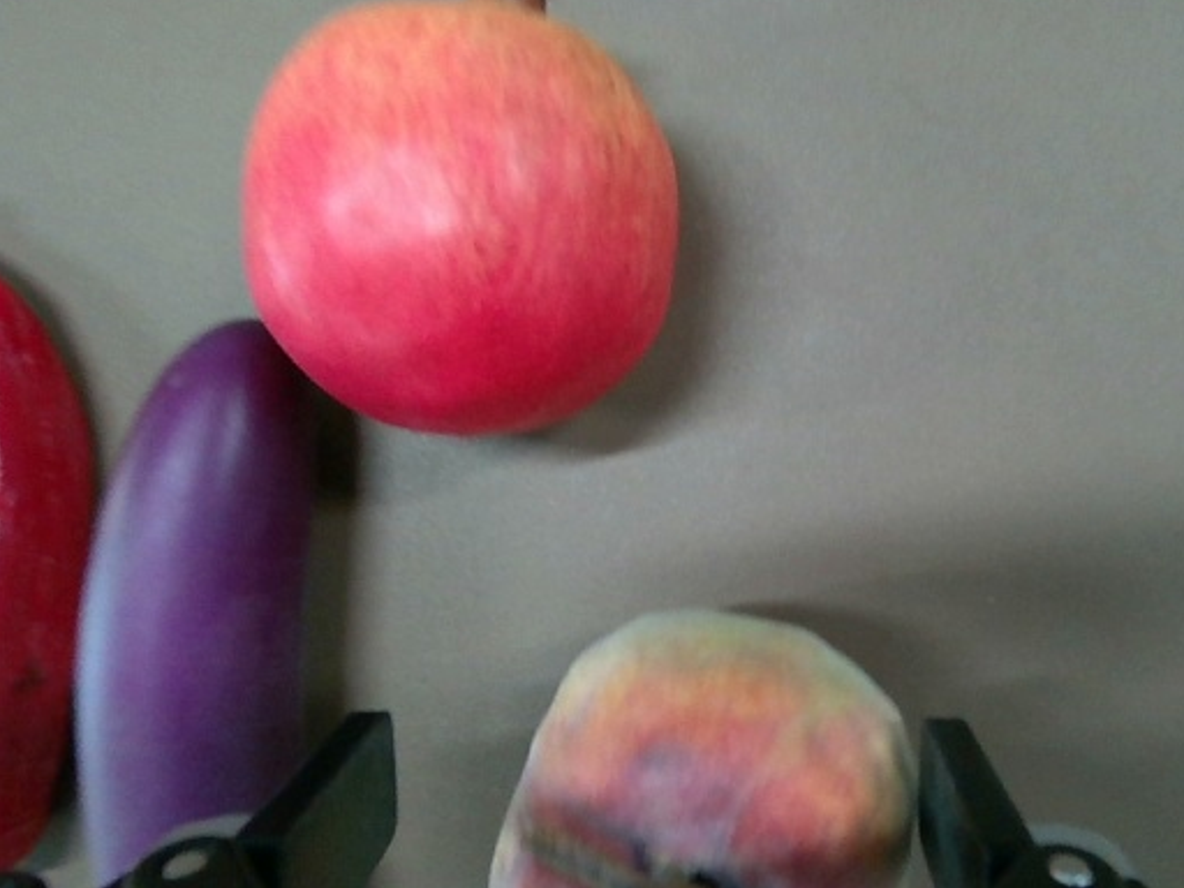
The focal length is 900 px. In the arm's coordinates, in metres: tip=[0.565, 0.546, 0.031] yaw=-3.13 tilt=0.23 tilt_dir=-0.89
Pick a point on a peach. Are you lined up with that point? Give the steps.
Peach: pixel (713, 745)
Where the gripper would land: (663, 738)
Error right in the picture ≈ 0.013 m
Error up in the picture ≈ 0.007 m
Picture right, in the arm's axes = (cos(yaw), sin(yaw)) = (cos(-3.13), sin(-3.13)) = (-1.000, -0.012)
Picture up, in the arm's axes = (-sin(yaw), cos(yaw)) = (0.012, -1.000)
Move = error right * picture right + error up * picture up = 0.013 * (-1.000, -0.012) + 0.007 * (0.012, -1.000) = (-0.013, -0.007) m
New position = tip + move = (0.565, 0.546) + (-0.013, -0.007) = (0.552, 0.539) m
Length of the move = sqrt((-0.013)^2 + (-0.007)^2) = 0.015 m
Lined up (within 0.02 m)? 0.015 < 0.02, so yes
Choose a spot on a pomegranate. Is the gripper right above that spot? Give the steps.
Pomegranate: pixel (463, 167)
Where the gripper would land: (663, 738)
Error right in the picture ≈ -0.022 m
Error up in the picture ≈ 0.094 m
Picture right, in the arm's axes = (cos(yaw), sin(yaw)) = (cos(-3.13), sin(-3.13)) = (-1.000, -0.012)
Picture up, in the arm's axes = (-sin(yaw), cos(yaw)) = (0.012, -1.000)
Move = error right * picture right + error up * picture up = -0.022 * (-1.000, -0.012) + 0.094 * (0.012, -1.000) = (0.023, -0.094) m
New position = tip + move = (0.565, 0.546) + (0.023, -0.094) = (0.588, 0.452) m
Length of the move = sqrt(0.023^2 + (-0.094)^2) = 0.097 m
Lined up (within 0.02 m)? 0.097 >= 0.02, so no
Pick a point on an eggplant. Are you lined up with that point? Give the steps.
Eggplant: pixel (190, 676)
Where the gripper would land: (663, 738)
Error right in the picture ≈ -0.091 m
Error up in the picture ≈ 0.011 m
Picture right, in the arm's axes = (cos(yaw), sin(yaw)) = (cos(-3.13), sin(-3.13)) = (-1.000, -0.012)
Picture up, in the arm's axes = (-sin(yaw), cos(yaw)) = (0.012, -1.000)
Move = error right * picture right + error up * picture up = -0.091 * (-1.000, -0.012) + 0.011 * (0.012, -1.000) = (0.091, -0.010) m
New position = tip + move = (0.565, 0.546) + (0.091, -0.010) = (0.656, 0.536) m
Length of the move = sqrt(0.091^2 + (-0.010)^2) = 0.092 m
Lined up (within 0.02 m)? 0.092 >= 0.02, so no
